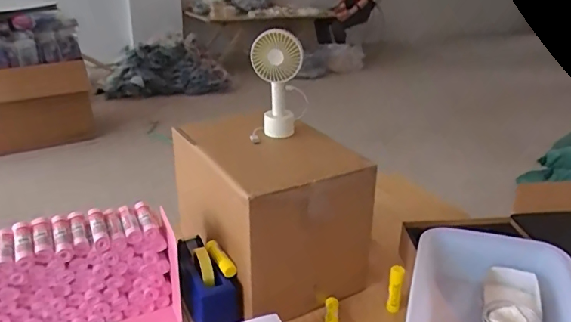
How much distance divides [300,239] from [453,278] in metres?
0.30

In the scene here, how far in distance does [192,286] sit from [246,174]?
307mm

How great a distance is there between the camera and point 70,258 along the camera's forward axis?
2.810 ft

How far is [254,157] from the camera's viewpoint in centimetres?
108.4

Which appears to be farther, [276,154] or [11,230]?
[276,154]

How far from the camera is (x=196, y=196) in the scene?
1.17 metres

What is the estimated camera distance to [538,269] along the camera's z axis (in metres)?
0.87

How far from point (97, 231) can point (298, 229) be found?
1.225 ft

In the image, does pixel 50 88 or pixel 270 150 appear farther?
pixel 50 88

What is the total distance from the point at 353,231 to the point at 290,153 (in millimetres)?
271

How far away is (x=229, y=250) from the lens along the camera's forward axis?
0.88m

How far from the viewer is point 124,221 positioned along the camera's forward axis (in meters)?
0.95

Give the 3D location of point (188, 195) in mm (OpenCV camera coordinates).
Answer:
(-231, 82, 1163)

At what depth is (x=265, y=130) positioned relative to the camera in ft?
3.42

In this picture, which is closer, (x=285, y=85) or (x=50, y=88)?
(x=285, y=85)

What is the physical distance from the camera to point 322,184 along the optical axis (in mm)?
841

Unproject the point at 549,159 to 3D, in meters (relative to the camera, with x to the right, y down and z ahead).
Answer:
(1.336, -0.006, 2.477)

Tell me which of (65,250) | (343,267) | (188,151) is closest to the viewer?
(65,250)

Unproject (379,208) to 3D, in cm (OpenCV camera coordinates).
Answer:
(31.9, 16.3, 166.0)

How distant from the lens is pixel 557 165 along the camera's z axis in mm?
2446

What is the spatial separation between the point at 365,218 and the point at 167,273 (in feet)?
1.31

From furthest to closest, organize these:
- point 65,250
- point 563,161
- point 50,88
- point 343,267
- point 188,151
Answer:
point 50,88, point 563,161, point 188,151, point 343,267, point 65,250

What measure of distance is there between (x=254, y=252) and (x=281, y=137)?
311 millimetres
